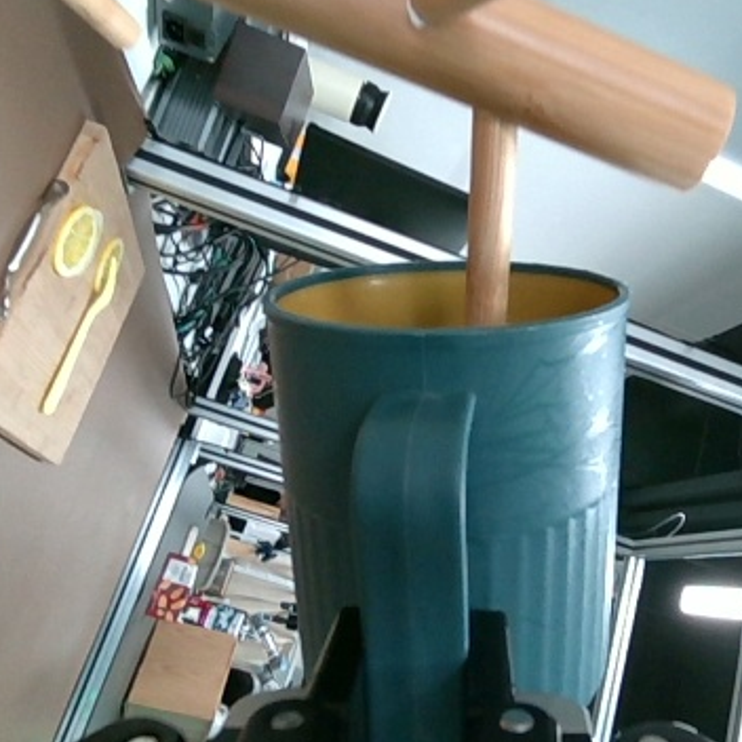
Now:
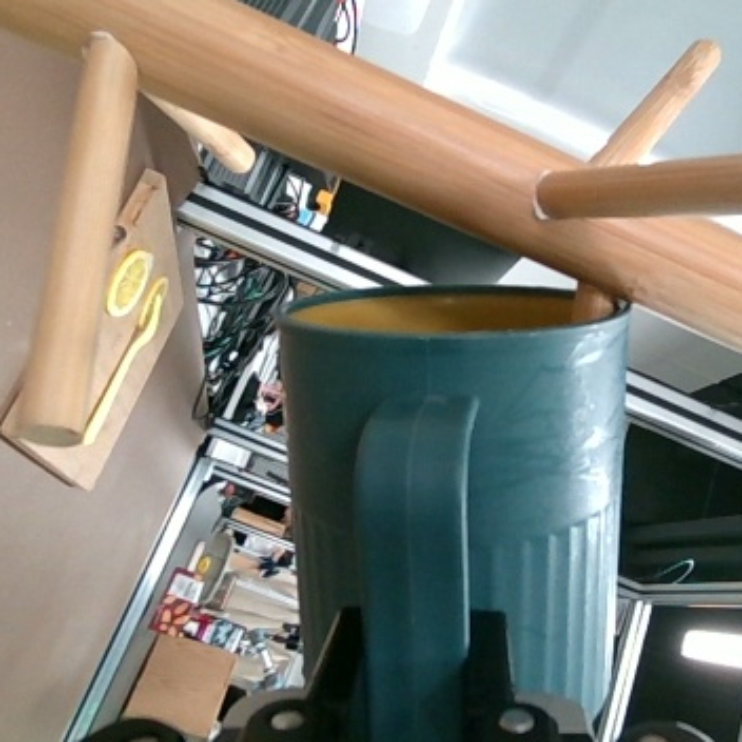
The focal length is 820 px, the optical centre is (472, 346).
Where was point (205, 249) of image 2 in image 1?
[165, 215]
